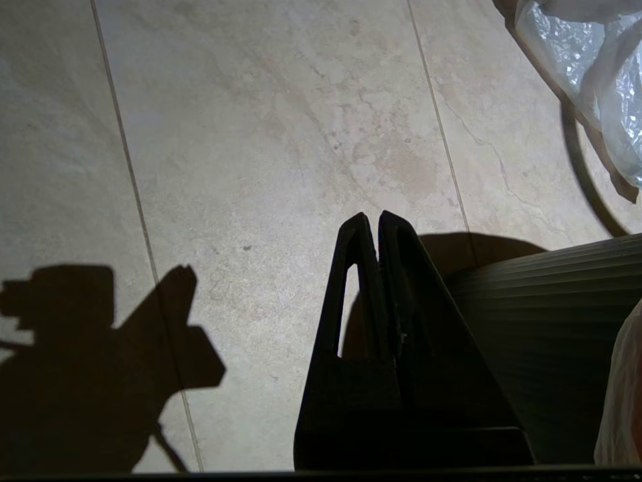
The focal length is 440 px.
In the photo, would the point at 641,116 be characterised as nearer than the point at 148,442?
No

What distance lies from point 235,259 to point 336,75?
20.2 centimetres

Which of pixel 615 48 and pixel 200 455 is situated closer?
pixel 200 455

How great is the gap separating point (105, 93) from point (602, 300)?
0.381 metres

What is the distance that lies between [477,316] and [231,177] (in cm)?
23.5

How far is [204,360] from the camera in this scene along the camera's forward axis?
1.142 ft

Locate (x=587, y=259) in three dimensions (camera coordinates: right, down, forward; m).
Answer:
(0.177, 0.012, 0.282)

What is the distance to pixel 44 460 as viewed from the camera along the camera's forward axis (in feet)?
1.002

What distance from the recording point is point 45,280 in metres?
0.320

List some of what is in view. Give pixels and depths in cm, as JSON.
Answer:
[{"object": "grey bin", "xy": [576, 302], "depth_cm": 25.8}]

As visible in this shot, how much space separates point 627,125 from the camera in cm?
48.5

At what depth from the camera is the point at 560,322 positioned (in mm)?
261

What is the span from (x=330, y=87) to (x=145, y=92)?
0.540 feet

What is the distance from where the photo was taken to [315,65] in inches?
16.35

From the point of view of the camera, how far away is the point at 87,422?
0.317 metres

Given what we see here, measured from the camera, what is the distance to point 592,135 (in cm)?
51.6

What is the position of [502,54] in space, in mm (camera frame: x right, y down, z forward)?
(207, -213, 490)

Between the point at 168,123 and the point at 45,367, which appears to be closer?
the point at 45,367
